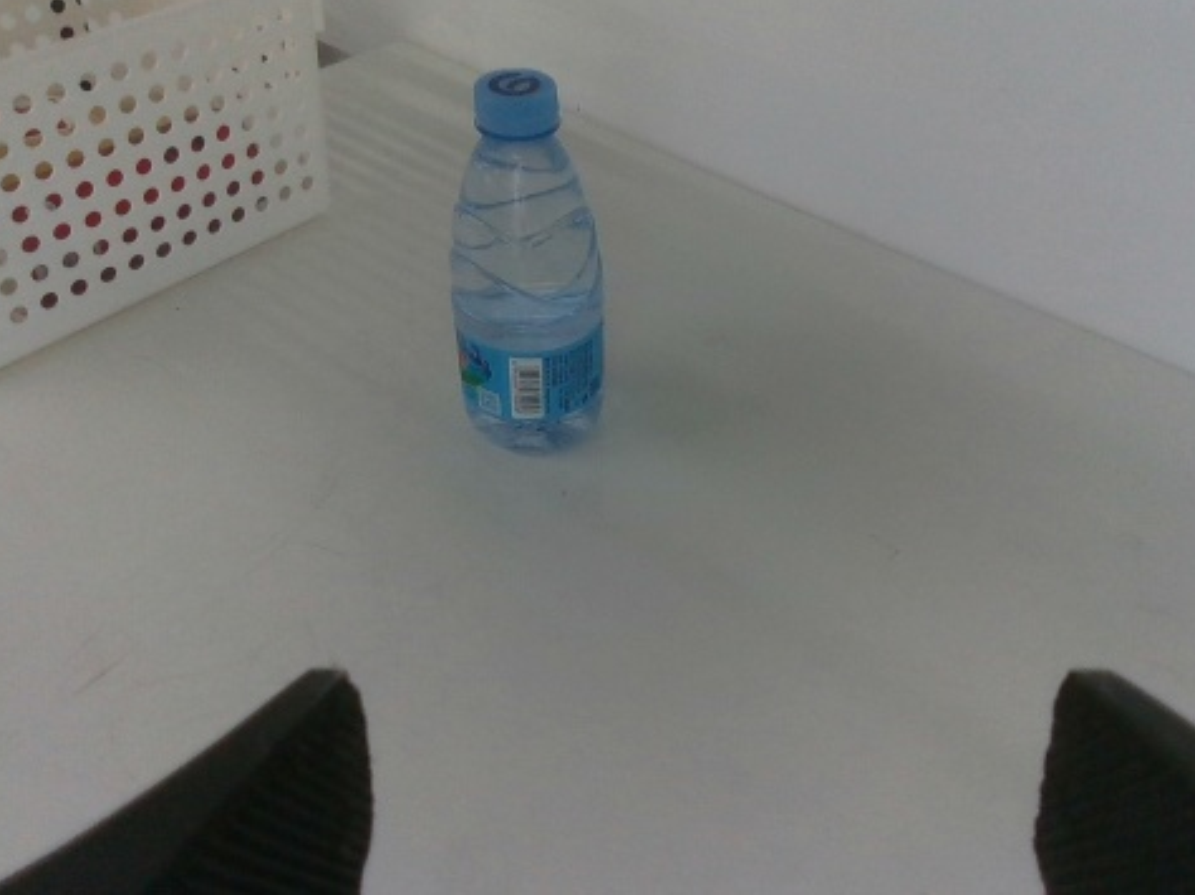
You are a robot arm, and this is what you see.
(1) is the bottle at (525, 265) thinner than 4 cm across
Solution: no
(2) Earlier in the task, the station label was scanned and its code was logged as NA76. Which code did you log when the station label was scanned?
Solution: NA76
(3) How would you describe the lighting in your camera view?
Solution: The lighting is rather dim and muted, with soft shadows on the surface.
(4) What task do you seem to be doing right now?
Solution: I seem to be approaching the water bottle with an open gripper, probably to pick it up.
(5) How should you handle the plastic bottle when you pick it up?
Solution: Grip it gently around the body and keep it upright so the thin plastic isn't crushed.
